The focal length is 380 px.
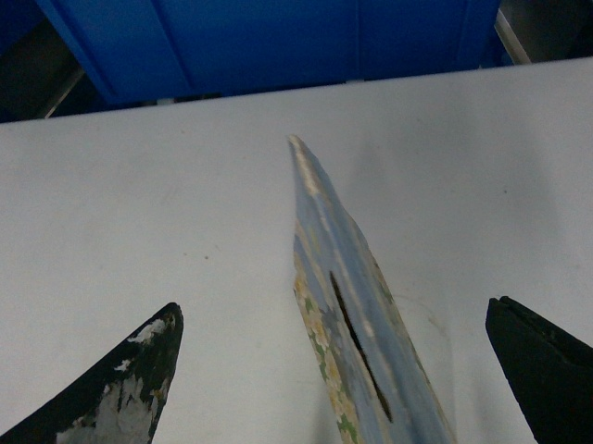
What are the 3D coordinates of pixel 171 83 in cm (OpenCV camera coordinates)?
(-15.2, -16.6, 42.0)

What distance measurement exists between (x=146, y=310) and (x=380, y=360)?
0.217m

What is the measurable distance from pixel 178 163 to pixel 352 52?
205mm

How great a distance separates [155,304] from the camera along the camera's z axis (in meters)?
0.265

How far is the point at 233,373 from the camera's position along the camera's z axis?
0.235m

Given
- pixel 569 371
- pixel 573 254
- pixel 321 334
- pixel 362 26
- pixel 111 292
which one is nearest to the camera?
pixel 569 371

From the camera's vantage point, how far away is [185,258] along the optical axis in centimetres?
27.8

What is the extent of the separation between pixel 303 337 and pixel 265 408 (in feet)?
0.156

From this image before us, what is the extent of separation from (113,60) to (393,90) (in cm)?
30.3

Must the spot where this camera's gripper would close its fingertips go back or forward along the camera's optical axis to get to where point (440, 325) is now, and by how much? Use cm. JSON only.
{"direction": "forward", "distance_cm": 13.0}

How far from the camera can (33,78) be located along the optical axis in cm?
50.7

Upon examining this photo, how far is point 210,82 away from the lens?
41.6cm

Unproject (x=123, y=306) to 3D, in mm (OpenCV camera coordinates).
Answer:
(-132, 55, 269)

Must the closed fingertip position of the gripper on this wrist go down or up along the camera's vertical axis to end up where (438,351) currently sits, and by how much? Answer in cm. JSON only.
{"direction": "down", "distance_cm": 5.0}

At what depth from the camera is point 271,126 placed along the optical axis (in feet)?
1.050

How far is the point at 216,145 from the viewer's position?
322 mm

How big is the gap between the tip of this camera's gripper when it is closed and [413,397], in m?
0.027

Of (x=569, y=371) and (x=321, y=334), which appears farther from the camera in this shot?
(x=321, y=334)

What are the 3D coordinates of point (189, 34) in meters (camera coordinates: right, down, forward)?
(-0.118, -0.198, 0.374)

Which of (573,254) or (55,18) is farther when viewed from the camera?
(55,18)

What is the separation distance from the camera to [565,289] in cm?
22.8

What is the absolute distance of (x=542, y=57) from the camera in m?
0.416

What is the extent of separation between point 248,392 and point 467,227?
0.588 feet

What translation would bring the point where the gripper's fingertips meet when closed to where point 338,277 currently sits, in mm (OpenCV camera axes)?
(0, -9, 6)

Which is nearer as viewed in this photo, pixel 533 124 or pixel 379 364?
pixel 379 364

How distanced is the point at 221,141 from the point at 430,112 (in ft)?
0.573

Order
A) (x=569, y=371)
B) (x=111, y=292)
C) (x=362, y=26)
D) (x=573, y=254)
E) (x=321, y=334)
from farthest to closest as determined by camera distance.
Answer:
(x=362, y=26) > (x=111, y=292) > (x=573, y=254) > (x=321, y=334) > (x=569, y=371)
